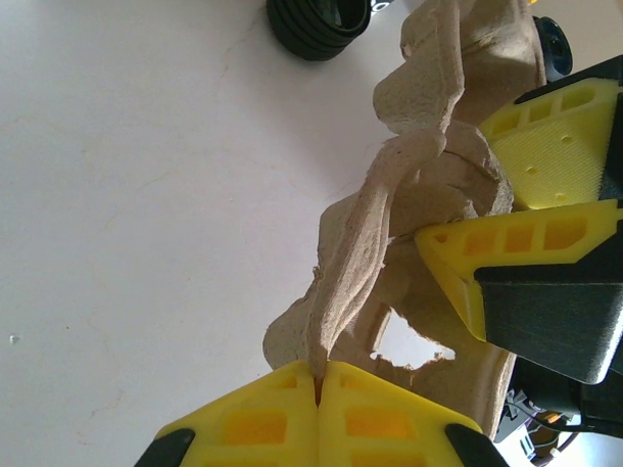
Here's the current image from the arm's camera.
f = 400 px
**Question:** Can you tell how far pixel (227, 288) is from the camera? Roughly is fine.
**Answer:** 32 cm

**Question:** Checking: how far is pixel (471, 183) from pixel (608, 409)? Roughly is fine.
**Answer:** 38 cm

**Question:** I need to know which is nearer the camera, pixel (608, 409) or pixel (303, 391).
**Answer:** pixel (303, 391)

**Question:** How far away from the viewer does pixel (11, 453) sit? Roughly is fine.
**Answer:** 23 cm

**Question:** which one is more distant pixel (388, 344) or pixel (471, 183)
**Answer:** pixel (388, 344)

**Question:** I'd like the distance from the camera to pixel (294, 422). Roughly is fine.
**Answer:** 7 cm

